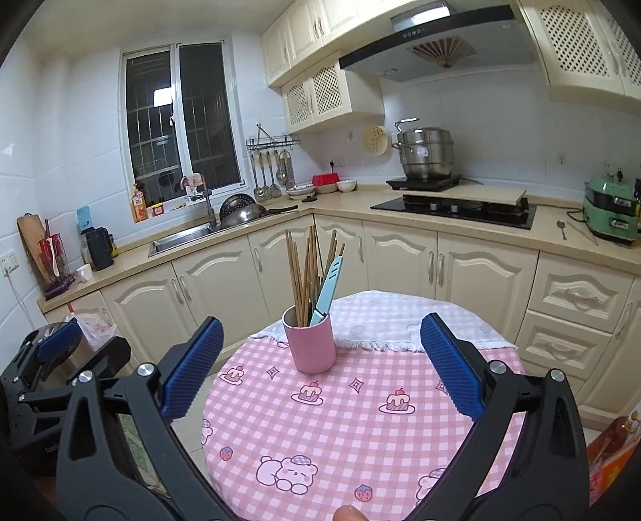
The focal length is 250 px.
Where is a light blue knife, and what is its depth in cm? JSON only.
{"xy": [325, 297], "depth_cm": 41.1}
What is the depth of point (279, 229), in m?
1.390
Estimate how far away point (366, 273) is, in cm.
128.9
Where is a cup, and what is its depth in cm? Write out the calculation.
Position in the image: (312, 348)
Edge pixels: (288, 344), (332, 333)
Apparent size = sqrt((332 - 288)^2 + (344 - 333)^2) = 45 px
Actual size ≈ 7.6 cm
Distance from the camera = focal length * actual size / apparent size = 250 * 7.6 / 45 = 42.2 cm
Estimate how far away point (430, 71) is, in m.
1.070
